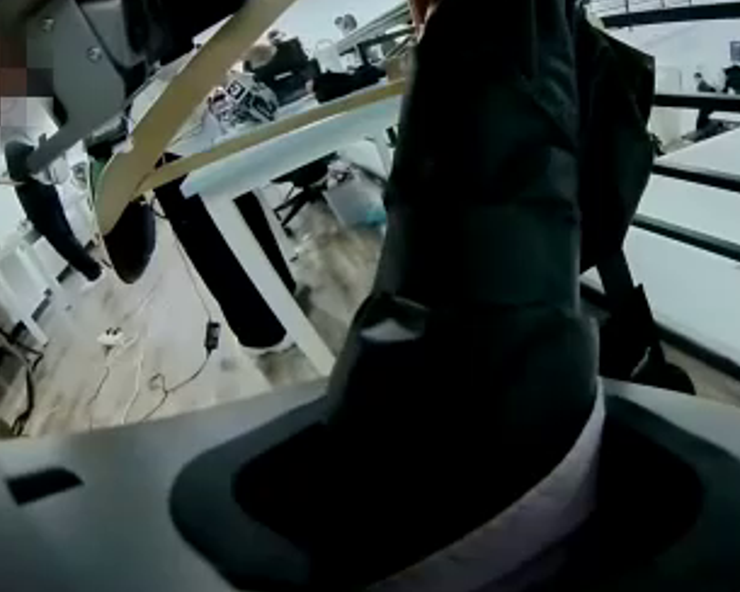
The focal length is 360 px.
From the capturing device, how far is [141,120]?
171 mm

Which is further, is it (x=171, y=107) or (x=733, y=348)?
(x=733, y=348)

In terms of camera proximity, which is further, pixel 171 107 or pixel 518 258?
pixel 171 107

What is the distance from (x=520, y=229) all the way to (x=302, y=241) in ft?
7.216

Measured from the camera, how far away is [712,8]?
31.1 centimetres

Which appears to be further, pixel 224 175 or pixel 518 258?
pixel 224 175

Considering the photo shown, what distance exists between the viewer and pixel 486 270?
0.229ft

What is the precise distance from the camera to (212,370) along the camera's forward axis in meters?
1.488

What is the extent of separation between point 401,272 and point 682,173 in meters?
0.860

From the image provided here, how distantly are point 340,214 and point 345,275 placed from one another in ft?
1.579

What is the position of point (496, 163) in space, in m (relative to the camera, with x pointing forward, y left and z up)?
(0.068, -0.025, 0.026)

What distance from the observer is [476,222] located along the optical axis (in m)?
0.070

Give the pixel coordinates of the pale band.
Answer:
(510, 542)

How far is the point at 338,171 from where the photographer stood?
196.3cm

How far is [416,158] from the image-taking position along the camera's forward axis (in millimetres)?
76

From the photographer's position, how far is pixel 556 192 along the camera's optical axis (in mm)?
69

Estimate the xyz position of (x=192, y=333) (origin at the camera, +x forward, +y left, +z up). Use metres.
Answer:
(1.758, 0.822, -0.196)
